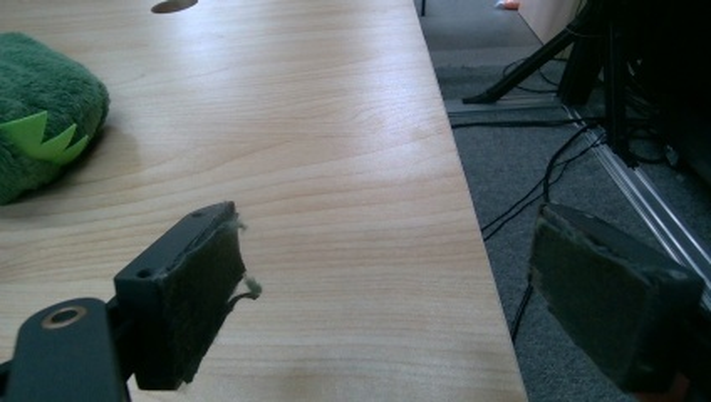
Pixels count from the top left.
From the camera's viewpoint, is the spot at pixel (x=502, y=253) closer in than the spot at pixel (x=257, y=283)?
no
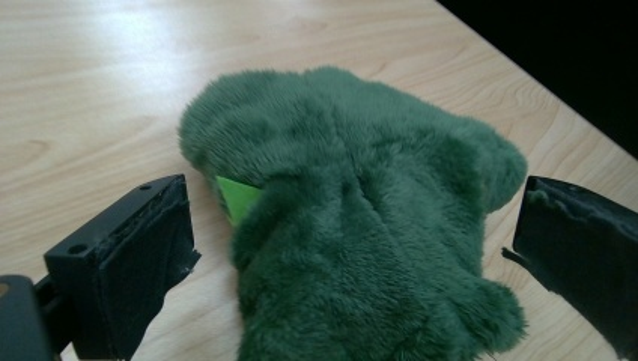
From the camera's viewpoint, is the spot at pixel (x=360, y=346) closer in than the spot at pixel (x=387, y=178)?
yes
